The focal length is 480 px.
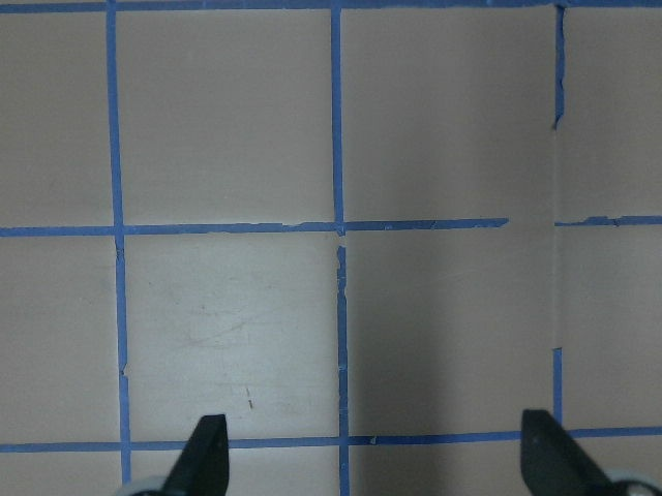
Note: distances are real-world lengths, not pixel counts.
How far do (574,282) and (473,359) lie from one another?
0.140 metres

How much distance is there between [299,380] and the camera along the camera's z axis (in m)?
0.532

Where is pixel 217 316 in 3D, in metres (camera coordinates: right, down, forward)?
(-0.132, 0.075, 0.525)

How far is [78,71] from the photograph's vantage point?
0.501m

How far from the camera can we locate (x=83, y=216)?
514 millimetres

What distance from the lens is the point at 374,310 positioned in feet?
1.736

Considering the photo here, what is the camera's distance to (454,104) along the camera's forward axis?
1.690 ft

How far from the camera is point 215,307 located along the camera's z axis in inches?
20.64

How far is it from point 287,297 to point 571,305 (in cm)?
31.4

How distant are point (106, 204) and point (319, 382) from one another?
0.981 feet

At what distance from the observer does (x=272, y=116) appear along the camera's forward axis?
0.511 meters

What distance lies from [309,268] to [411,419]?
203 mm

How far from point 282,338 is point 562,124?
38.0 centimetres

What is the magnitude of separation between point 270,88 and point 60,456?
1.518ft

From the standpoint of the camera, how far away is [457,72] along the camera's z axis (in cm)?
51.2

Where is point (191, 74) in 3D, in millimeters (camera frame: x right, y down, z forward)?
(-154, -180, 505)

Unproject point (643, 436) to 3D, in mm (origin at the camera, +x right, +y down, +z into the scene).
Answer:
(347, 216, 548)

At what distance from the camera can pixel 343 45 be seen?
1.663 ft
